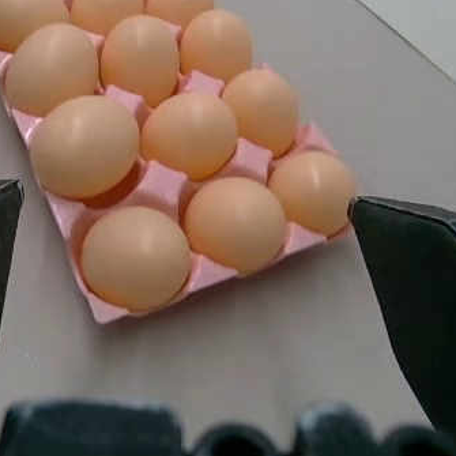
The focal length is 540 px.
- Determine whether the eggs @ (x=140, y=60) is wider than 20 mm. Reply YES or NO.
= YES
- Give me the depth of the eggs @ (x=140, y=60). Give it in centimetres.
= 25.7
